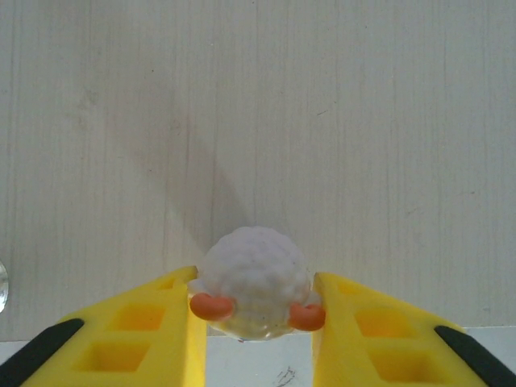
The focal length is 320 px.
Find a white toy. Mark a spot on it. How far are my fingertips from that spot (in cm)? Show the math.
Where the fingertips would meet: pixel (260, 290), depth: about 9.5 cm
White toy: pixel (251, 293), depth: about 7.6 cm
Forward = object depth - fingertip depth = 7.6 - 9.5 = -1.9 cm
Right of the fingertips: about -0.2 cm
Down from the fingertips: about -0.5 cm
Straight-line distance = sqrt(forward^2 + right^2 + down^2) = sqrt((-1.9)^2 + (-0.2)^2 + (-0.5)^2) = 2.0 cm
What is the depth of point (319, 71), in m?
0.12
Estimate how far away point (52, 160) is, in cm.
11.1
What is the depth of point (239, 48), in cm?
11.9
